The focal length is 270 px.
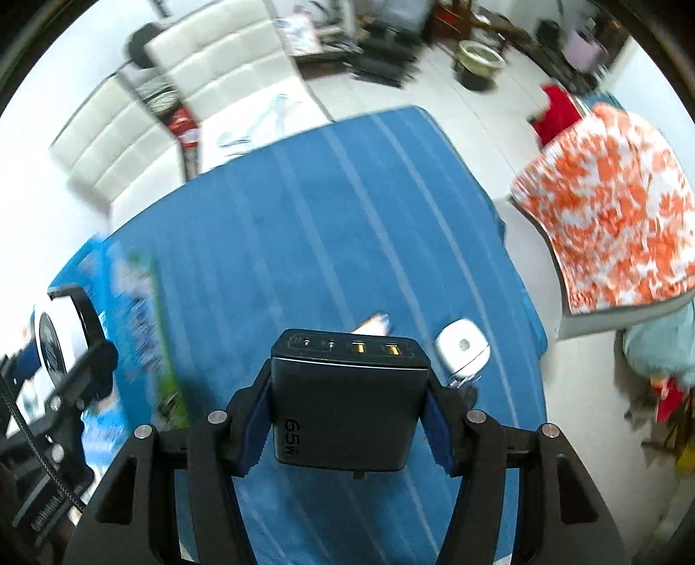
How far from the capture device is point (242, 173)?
301 millimetres

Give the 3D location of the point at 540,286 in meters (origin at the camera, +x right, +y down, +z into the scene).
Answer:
(0.469, -0.021, 0.513)

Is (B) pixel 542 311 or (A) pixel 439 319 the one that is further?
(B) pixel 542 311

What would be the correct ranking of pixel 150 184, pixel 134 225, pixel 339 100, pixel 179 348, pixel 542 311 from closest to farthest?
pixel 179 348 → pixel 134 225 → pixel 542 311 → pixel 150 184 → pixel 339 100

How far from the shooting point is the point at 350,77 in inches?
46.53

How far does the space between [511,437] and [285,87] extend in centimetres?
100.2

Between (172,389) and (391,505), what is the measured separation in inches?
11.18

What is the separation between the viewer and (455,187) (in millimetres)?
271

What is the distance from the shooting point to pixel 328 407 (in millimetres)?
90

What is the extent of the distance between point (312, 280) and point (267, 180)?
14.1 cm

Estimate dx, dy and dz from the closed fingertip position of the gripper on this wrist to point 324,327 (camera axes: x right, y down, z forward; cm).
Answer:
(-2.1, -0.5, 13.5)

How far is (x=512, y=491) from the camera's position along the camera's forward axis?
207 millimetres

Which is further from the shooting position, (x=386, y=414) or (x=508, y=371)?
(x=508, y=371)

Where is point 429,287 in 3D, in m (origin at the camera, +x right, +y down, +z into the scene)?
(0.085, -0.007, 0.259)

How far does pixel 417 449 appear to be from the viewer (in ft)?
0.770

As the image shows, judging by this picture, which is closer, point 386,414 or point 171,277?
point 386,414

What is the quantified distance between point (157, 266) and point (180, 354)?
0.125 meters

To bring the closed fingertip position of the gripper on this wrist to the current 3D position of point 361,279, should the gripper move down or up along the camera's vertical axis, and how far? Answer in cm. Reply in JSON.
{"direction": "up", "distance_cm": 5.2}

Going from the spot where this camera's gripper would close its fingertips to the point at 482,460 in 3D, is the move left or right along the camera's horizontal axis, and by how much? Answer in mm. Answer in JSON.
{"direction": "right", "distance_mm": 34}

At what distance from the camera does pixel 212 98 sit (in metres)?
0.638

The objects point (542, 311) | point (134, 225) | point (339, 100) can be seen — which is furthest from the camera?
point (339, 100)

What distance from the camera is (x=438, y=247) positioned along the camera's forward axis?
263 mm

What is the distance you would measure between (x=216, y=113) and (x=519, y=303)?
1017 millimetres

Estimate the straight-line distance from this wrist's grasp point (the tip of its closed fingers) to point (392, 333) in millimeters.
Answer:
135

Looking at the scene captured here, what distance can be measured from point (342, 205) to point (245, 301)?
14.8 cm

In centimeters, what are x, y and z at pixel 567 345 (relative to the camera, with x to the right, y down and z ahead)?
(96.7, 21.8, 83.9)

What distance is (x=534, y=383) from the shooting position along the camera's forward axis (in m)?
0.229
